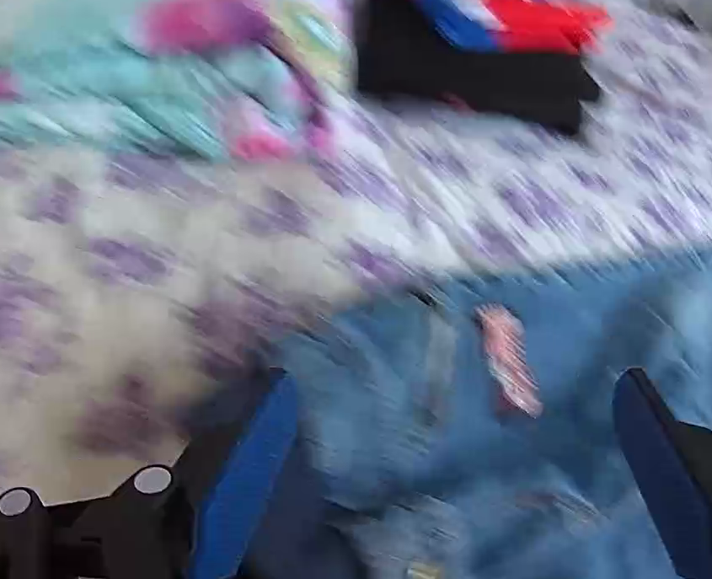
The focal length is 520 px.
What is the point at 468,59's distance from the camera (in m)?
0.49

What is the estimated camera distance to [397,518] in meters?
0.22

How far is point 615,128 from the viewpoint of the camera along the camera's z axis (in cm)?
58.5

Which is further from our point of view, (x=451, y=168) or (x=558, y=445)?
(x=451, y=168)

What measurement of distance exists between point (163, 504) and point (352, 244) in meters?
0.28

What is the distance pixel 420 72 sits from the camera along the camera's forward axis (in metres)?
0.48

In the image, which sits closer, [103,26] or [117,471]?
[117,471]

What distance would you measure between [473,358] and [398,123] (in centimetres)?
27.5

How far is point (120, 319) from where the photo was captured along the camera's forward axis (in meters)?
0.28

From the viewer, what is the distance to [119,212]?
1.056ft

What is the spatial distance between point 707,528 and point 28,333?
31.0cm

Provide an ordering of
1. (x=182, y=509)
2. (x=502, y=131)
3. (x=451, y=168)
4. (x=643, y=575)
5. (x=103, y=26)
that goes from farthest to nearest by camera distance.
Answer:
(x=502, y=131) → (x=451, y=168) → (x=103, y=26) → (x=643, y=575) → (x=182, y=509)

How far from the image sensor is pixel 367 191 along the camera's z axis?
15.22 inches

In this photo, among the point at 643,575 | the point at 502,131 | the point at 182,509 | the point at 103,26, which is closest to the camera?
the point at 182,509

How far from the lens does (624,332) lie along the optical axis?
1.041 ft

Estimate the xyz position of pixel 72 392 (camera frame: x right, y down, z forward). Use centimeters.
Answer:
(-15.2, 5.6, 24.1)

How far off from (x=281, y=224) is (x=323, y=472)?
17.3cm

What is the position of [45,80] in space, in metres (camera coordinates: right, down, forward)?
(-0.245, -0.148, 0.321)

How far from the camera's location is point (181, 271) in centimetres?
30.6

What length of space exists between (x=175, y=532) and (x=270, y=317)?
227 mm

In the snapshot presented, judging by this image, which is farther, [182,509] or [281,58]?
[281,58]

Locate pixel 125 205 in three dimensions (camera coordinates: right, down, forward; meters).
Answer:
(-0.160, -0.053, 0.327)

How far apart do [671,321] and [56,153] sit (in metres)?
0.48
